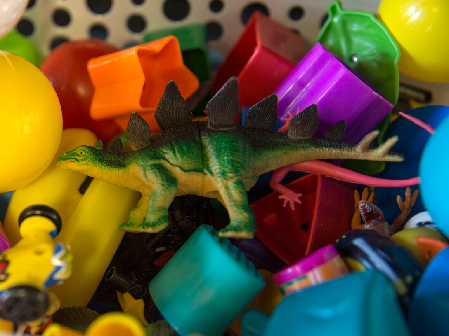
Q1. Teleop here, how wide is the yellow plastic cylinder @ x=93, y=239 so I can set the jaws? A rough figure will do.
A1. 28 mm

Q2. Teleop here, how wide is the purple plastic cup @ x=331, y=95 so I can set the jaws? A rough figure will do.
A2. 52 mm

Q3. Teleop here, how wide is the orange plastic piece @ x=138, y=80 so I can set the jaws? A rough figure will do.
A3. 53 mm

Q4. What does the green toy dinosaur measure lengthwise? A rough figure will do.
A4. 153 mm

